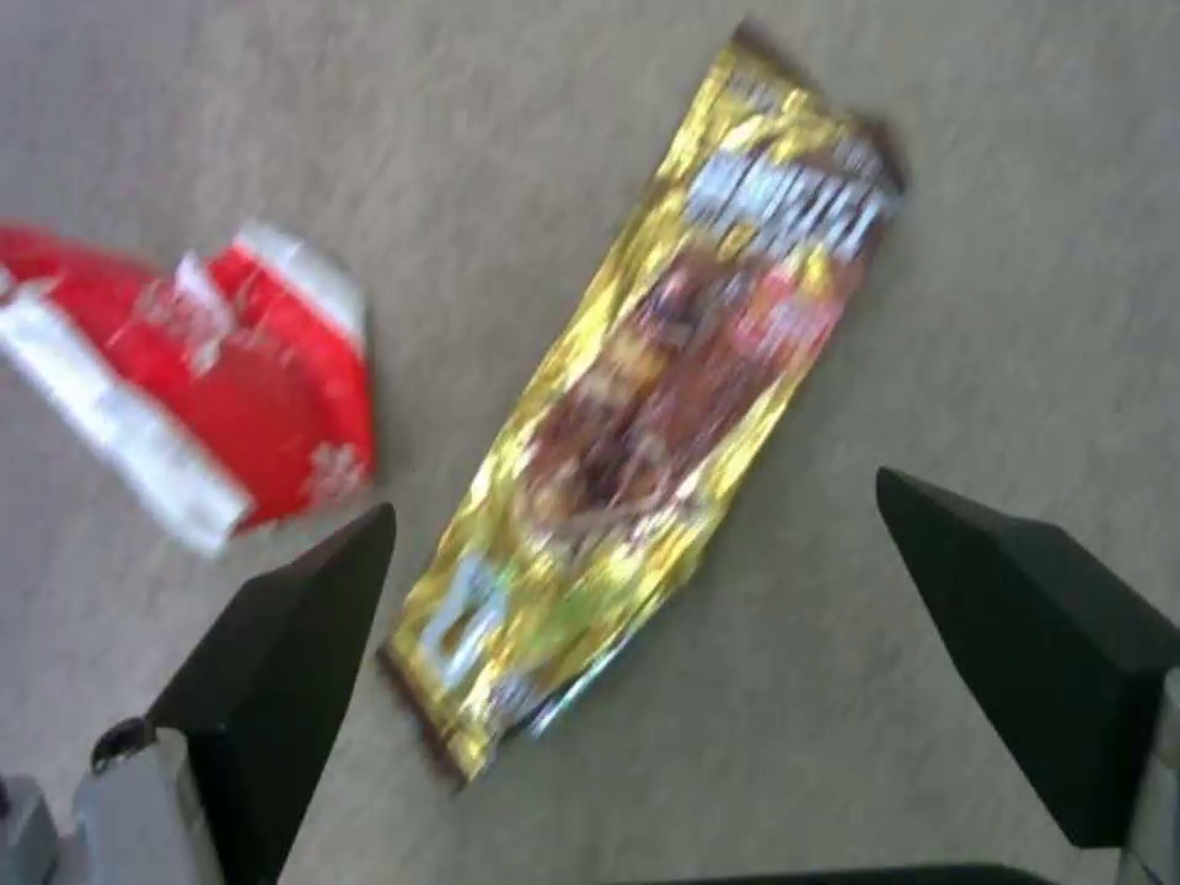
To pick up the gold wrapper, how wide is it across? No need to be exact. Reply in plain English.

Roughly 3 inches.

